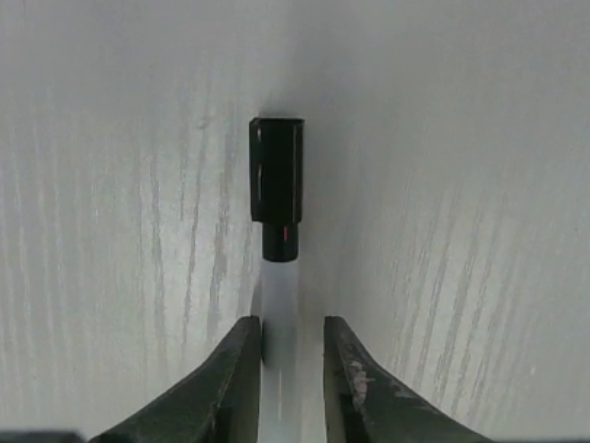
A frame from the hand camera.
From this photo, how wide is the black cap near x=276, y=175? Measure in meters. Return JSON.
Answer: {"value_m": 0.011}
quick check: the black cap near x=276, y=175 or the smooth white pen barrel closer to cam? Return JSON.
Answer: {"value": "black cap"}
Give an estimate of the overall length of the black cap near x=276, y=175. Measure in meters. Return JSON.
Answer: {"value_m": 0.031}
